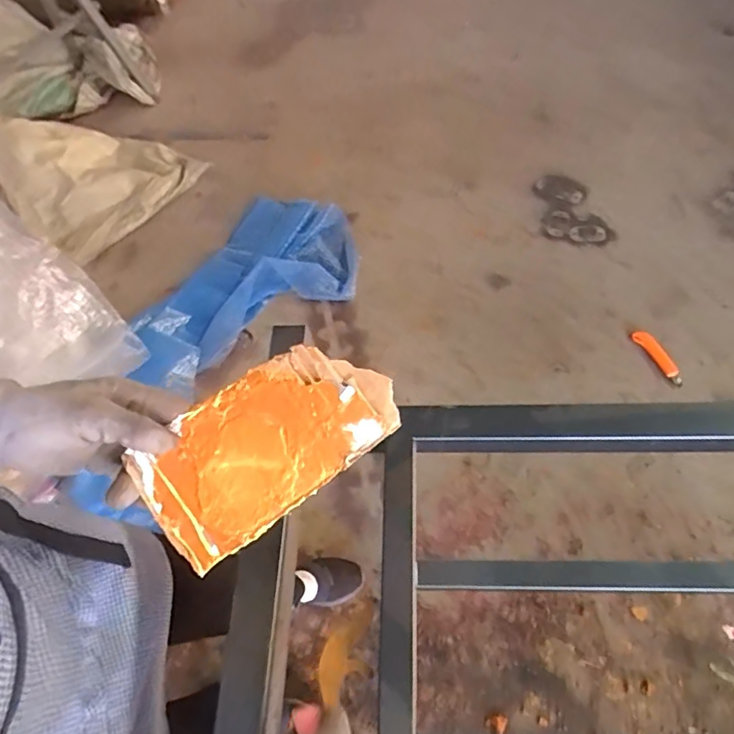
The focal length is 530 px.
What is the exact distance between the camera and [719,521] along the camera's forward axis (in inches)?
45.24

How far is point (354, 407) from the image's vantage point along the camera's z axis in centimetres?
42.9

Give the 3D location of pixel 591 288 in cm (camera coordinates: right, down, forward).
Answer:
(67.0, -23.4, 155.0)

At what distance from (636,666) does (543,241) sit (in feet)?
3.980

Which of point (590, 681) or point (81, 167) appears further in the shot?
point (81, 167)

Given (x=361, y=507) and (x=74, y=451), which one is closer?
(x=74, y=451)

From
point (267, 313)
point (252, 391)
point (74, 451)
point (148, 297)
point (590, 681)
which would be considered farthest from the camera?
point (148, 297)

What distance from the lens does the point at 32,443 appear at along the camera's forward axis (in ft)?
1.172

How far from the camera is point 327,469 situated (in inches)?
16.16

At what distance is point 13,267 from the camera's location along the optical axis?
1.015 m

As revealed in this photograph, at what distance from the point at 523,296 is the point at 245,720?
1355 millimetres

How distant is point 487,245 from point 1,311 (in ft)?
4.172

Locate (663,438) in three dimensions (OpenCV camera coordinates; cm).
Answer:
(29.6, 7.2, 51.2)

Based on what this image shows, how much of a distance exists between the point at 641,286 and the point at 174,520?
60.87 inches

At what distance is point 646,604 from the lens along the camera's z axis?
108.4 centimetres

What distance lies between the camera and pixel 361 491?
4.249 ft

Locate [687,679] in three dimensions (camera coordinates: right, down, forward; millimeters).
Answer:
(659, 641, 1034)

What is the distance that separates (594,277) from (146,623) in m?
1.450

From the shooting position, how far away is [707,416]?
0.514 meters

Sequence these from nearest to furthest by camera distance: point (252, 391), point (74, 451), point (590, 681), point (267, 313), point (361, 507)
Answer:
1. point (74, 451)
2. point (252, 391)
3. point (590, 681)
4. point (361, 507)
5. point (267, 313)

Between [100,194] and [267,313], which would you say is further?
[100,194]

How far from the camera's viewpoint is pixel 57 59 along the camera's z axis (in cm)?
235.9

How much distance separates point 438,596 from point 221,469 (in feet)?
3.051
